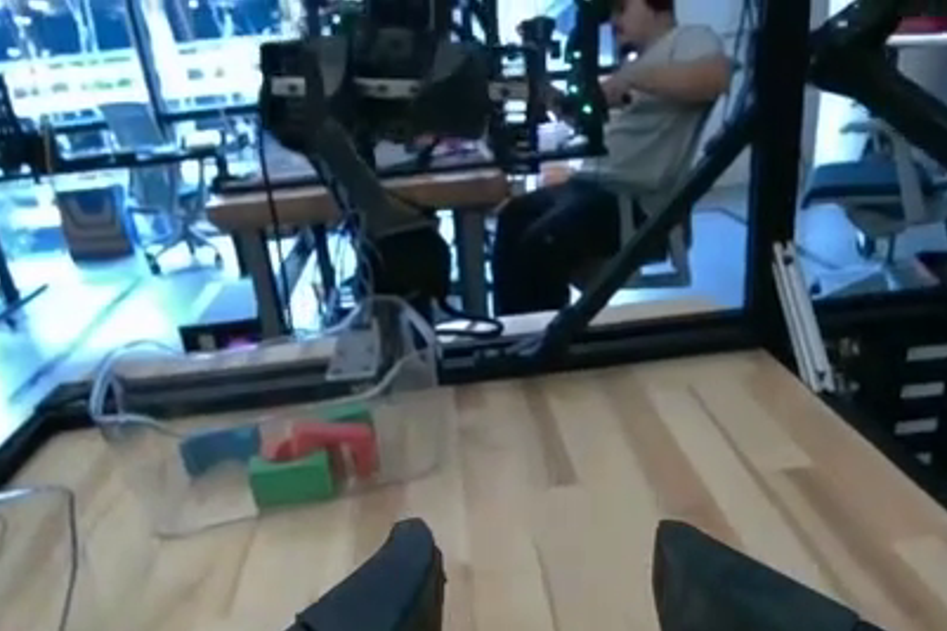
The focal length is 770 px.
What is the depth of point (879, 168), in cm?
333.4
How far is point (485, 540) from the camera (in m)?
0.529
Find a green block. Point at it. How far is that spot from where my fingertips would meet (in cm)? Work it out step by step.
Where the fingertips would meet: at (548, 565), depth ~ 11.0 cm
Green block: at (289, 483), depth ~ 58.6 cm
Forward = object depth - fingertip depth = 58.6 - 11.0 = 47.6 cm
Right of the fingertips ~ -15.4 cm
Down from the fingertips ~ 2.1 cm
Straight-line distance = sqrt(forward**2 + right**2 + down**2) = sqrt(47.6**2 + (-15.4)**2 + 2.1**2) = 50.1 cm
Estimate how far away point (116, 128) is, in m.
3.908
